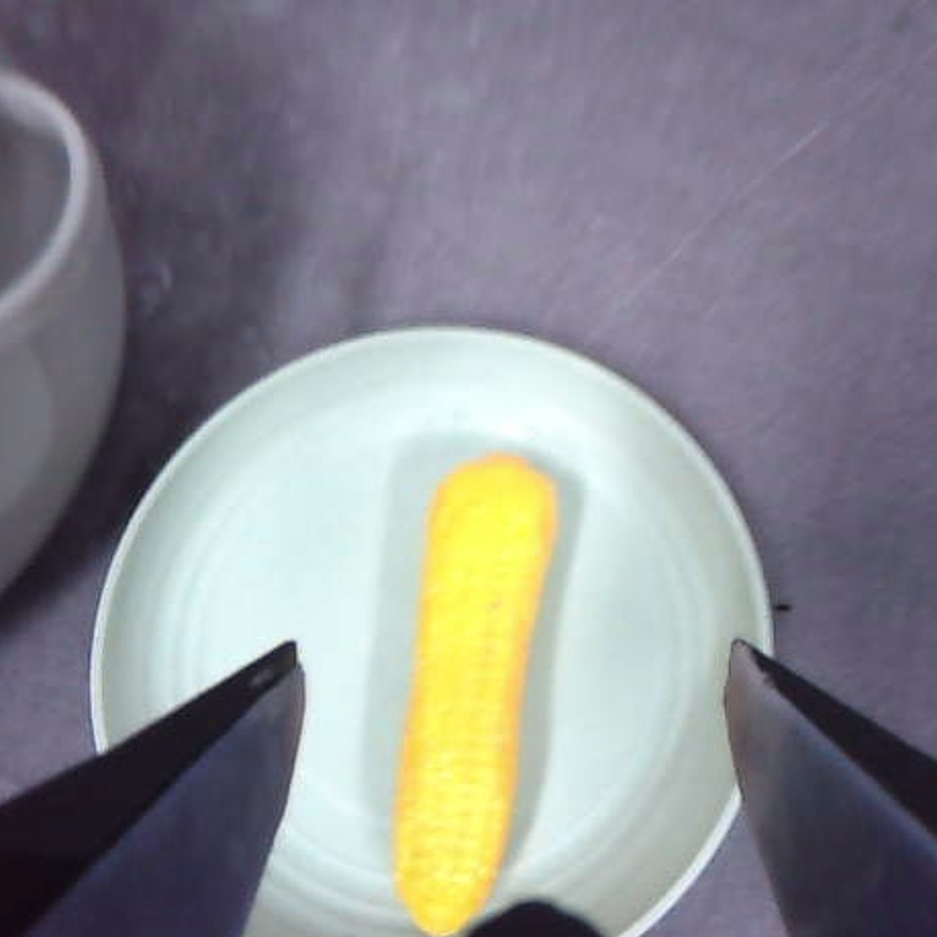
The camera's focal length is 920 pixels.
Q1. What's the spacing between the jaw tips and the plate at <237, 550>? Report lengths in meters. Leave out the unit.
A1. 0.190

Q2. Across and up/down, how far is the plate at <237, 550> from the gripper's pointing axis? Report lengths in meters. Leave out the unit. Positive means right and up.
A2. -0.091, -0.055

